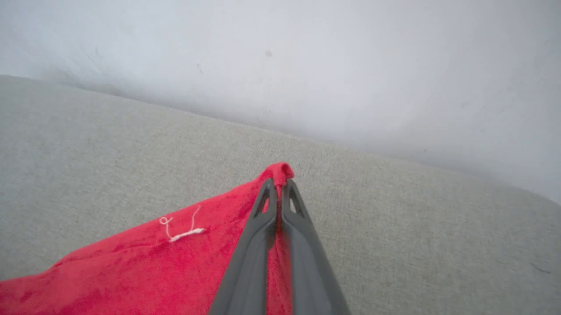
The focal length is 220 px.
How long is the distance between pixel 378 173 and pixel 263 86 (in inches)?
8.40

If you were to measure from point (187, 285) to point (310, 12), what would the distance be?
0.928 ft

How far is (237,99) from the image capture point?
385mm

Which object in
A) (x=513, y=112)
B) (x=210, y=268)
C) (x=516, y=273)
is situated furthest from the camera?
(x=513, y=112)

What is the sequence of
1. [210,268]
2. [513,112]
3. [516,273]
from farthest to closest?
[513,112]
[516,273]
[210,268]

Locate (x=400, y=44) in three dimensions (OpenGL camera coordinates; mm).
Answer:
(132, 122, -231)

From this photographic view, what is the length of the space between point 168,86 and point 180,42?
4.84 inches

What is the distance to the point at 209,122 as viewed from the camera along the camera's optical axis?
291mm

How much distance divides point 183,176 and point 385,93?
0.898 feet

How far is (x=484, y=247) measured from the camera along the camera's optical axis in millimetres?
202

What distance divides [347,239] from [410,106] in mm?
207

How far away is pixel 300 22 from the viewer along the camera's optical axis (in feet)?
0.80

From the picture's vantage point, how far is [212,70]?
348mm

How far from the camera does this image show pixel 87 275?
0.521 feet

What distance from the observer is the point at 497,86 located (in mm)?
234

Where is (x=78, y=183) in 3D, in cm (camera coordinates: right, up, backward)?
(-21.7, -3.0, -22.7)

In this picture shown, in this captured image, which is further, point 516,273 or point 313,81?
point 313,81

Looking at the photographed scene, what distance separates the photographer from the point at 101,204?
0.698 ft

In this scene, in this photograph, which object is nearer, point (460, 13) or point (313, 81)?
point (460, 13)

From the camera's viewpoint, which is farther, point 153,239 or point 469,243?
point 469,243

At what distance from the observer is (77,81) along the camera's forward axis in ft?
1.67

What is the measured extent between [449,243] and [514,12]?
219mm

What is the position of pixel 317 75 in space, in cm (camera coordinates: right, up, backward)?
(5.2, 11.3, -29.8)
